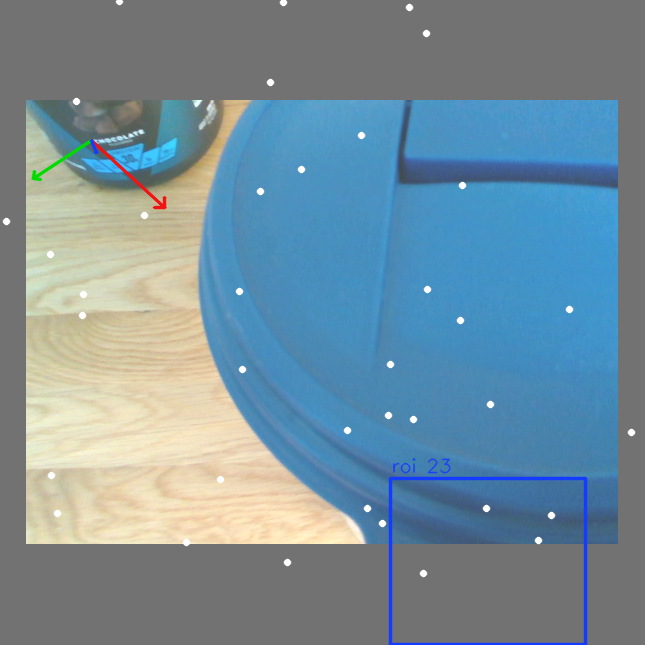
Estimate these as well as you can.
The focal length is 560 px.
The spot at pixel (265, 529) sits 29.8cm from the camera.
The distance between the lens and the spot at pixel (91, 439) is 32.7cm.
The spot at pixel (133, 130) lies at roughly 35.4cm from the camera.
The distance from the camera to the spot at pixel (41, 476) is 31.9cm.
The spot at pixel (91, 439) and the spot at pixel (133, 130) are 19.0cm apart.
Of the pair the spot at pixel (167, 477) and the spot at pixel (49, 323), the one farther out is the spot at pixel (49, 323).
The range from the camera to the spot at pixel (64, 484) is 31.6cm.
